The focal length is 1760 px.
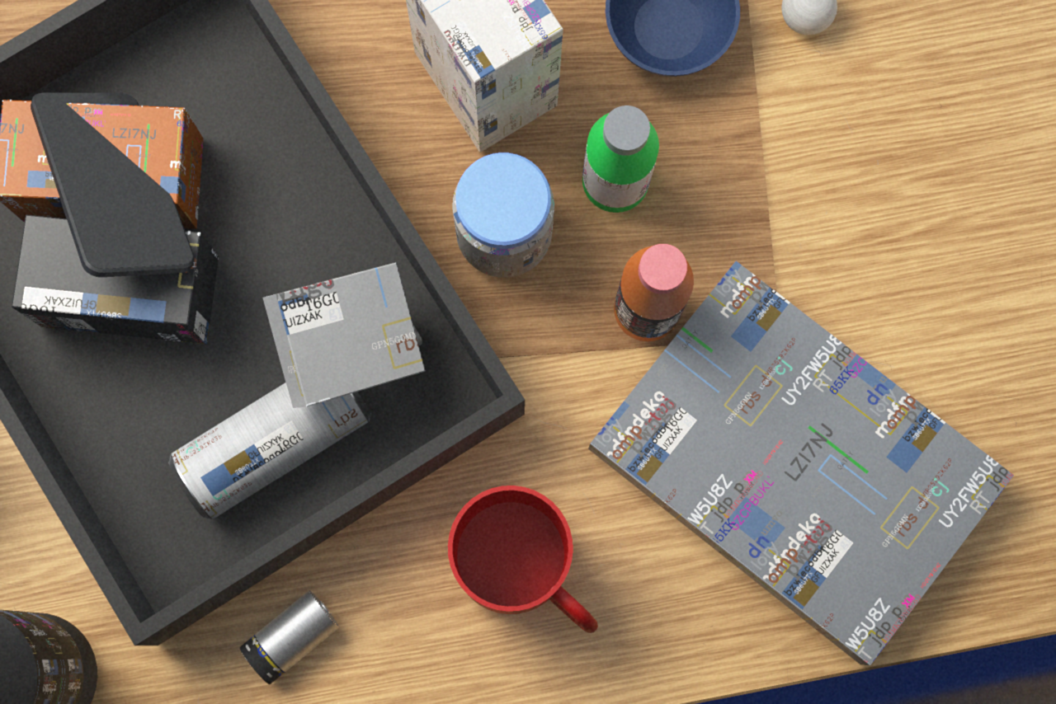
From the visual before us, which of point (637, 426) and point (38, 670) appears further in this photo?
point (637, 426)

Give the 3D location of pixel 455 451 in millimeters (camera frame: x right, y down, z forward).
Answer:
(-49, 68, 1202)

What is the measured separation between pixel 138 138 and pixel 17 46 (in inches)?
4.24

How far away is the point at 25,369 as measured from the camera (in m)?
1.242

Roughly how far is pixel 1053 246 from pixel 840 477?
0.789 ft

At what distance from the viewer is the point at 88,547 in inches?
45.27

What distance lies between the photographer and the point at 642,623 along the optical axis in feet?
4.004

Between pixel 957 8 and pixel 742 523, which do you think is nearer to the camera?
pixel 742 523

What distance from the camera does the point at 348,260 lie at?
1.257 metres

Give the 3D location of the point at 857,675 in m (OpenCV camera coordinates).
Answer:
(0.302, 0.297, 1.614)

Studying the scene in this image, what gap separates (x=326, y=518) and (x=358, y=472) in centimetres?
8.2

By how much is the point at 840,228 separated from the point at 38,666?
2.052ft

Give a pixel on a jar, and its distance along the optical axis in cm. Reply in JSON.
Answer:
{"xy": [503, 214], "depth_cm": 116.5}

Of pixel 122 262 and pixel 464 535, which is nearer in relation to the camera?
pixel 122 262

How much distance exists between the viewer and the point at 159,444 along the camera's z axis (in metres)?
1.234

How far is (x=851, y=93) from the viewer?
128.5cm

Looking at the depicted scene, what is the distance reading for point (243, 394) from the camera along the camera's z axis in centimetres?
124.0

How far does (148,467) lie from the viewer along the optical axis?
1.231 meters

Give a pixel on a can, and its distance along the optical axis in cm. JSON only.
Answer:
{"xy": [260, 448], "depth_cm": 118.1}
